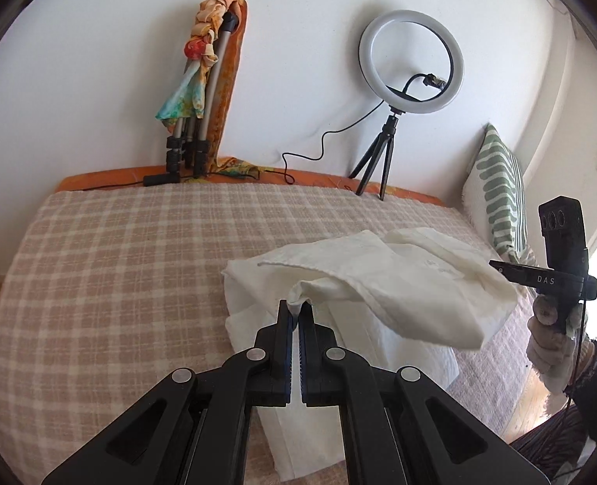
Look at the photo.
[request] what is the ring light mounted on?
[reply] a small black tripod
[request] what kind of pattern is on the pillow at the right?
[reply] green stripes on white
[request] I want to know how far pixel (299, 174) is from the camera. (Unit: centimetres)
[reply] The camera is separated from pixel (299, 174) by 52.4 cm.
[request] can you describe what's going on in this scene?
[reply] a black gripper is holding up part of a white cloth over a bed. a ring light and some poles with a colorful scarf stand by the white wall behind it. on the right, a gloved hand holds another black device.
